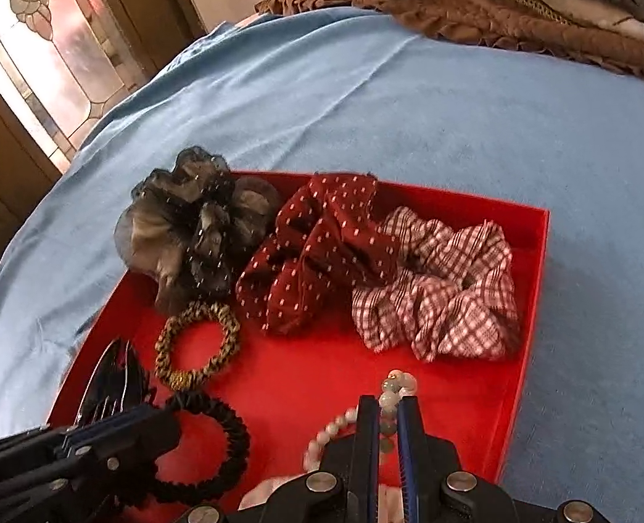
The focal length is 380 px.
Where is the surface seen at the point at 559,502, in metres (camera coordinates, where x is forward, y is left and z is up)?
(0.112, -0.097, -0.101)

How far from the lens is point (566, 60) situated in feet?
1.057

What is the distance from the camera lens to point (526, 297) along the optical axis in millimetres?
162

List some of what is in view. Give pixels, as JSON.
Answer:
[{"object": "stained-glass door", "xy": [18, 5]}, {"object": "black hair tie", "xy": [234, 437]}, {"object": "pale bead bracelet", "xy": [398, 382]}, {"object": "red tray", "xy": [536, 252]}]

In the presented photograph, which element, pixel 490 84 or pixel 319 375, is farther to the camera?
pixel 490 84

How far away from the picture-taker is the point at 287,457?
0.159m

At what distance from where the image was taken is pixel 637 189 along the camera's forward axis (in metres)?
0.194

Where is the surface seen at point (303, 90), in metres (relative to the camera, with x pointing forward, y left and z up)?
(0.387, 0.025, 0.188)

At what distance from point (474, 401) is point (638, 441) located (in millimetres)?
86

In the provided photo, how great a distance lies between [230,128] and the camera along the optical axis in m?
0.373

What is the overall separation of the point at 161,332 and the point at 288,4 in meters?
0.606

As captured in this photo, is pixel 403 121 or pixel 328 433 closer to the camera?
pixel 328 433

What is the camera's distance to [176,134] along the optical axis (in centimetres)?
40.7

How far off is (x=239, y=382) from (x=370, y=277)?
3.48 inches

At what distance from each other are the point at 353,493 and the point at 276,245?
0.143 m

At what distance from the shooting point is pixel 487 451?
0.135 meters

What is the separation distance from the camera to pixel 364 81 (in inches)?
14.25

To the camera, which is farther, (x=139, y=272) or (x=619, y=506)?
(x=139, y=272)
